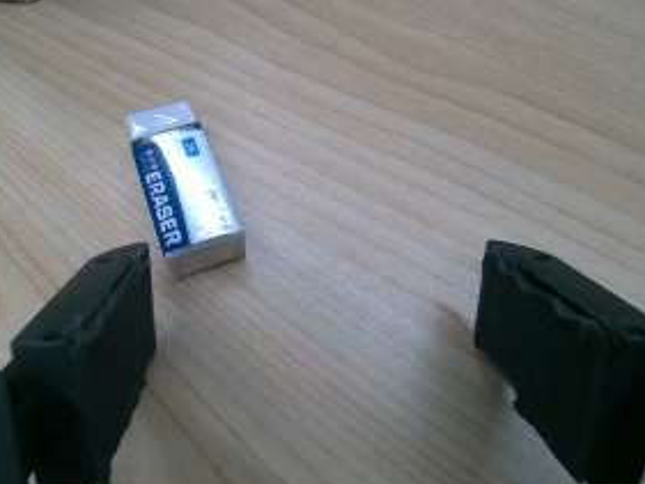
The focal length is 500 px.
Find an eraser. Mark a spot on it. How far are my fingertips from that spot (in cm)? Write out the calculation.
Where the fingertips would meet: at (311, 267), depth ≈ 11.2 cm
Eraser: at (189, 205), depth ≈ 10.6 cm
Ahead = object depth - fingertip depth = 10.6 - 11.2 = -0.6 cm
Right of the fingertips ≈ -2.6 cm
Down from the fingertips ≈ -1.4 cm
Total distance = √(ahead² + right² + down²) = √((-0.6)² + (-2.6)² + (-1.4)²) = 3.0 cm
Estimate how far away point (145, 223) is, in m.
0.12
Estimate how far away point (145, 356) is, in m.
0.09
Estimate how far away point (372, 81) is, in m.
0.14
